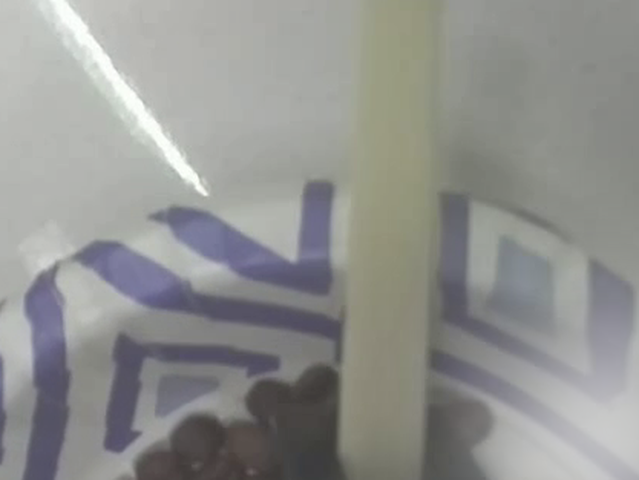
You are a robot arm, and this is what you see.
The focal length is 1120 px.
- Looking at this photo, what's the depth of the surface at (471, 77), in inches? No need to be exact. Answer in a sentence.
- The surface at (471, 77) sits about 7 inches away.
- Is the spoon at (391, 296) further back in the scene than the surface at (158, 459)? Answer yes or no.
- No
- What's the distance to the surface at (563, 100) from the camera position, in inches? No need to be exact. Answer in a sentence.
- The depth is 7 inches.
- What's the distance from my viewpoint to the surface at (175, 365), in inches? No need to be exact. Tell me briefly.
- About 7 inches.
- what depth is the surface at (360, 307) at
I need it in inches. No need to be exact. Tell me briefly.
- About 6 inches.
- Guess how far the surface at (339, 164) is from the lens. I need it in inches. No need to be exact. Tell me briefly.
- Roughly 7 inches.
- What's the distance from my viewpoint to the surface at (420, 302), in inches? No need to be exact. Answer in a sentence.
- It's 6 inches away.
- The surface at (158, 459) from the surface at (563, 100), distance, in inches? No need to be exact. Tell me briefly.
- Best guess: 3 inches.
